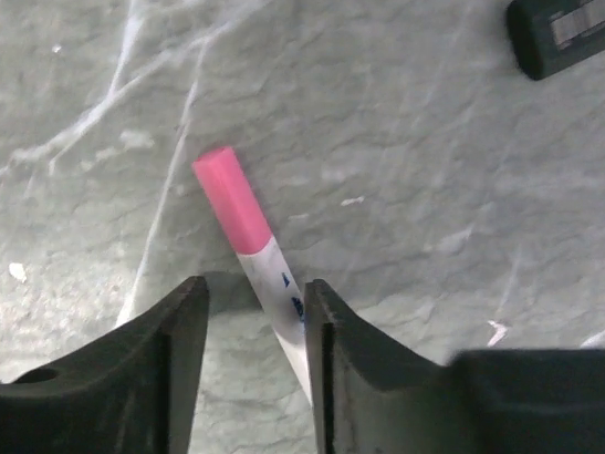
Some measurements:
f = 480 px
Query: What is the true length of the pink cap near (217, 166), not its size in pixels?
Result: 3.2 centimetres
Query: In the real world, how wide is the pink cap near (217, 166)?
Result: 1.3 centimetres
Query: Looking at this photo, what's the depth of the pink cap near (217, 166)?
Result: 13.3 centimetres
